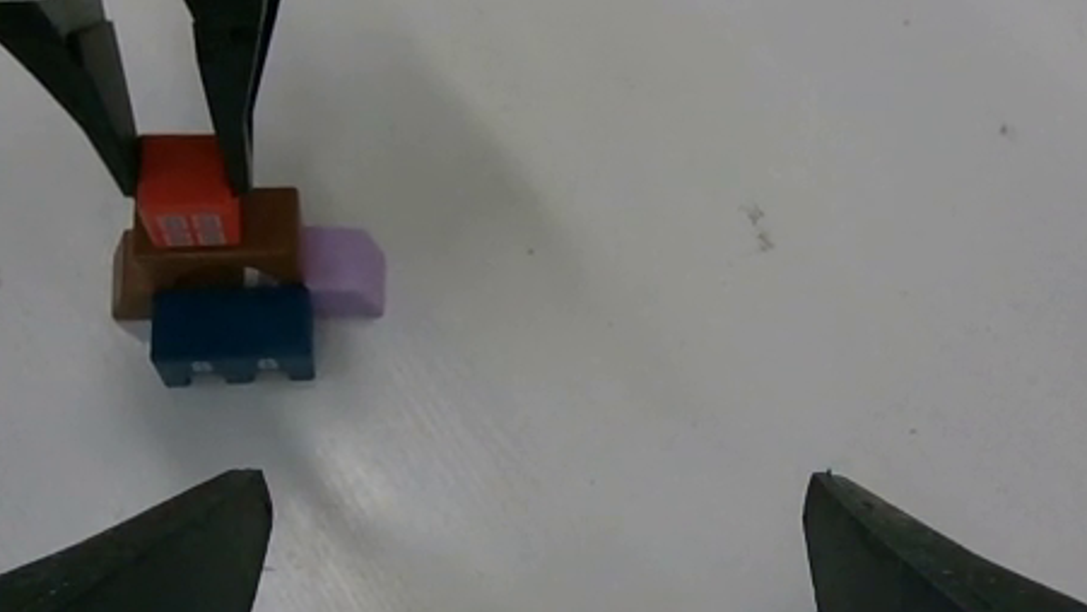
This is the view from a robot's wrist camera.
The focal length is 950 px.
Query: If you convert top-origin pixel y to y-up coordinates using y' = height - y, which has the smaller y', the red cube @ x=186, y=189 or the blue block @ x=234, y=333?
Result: the blue block
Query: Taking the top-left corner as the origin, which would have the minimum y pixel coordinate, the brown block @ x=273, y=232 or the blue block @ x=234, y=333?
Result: the brown block
